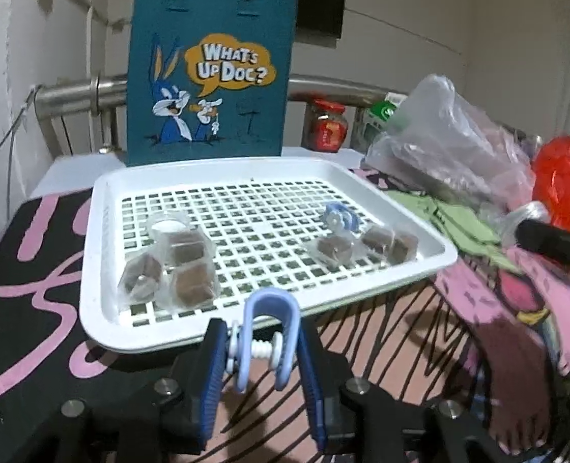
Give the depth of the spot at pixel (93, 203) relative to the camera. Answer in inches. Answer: Its depth is about 10.1 inches.
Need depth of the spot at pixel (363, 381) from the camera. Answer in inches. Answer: I'd say 3.2 inches.
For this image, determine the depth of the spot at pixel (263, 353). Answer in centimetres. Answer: Somewhere near 11.0 centimetres.
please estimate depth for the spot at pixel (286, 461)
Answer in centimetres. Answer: Approximately 13.1 centimetres.
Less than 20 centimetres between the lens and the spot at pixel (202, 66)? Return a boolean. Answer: False
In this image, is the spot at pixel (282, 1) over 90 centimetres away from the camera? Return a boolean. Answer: False
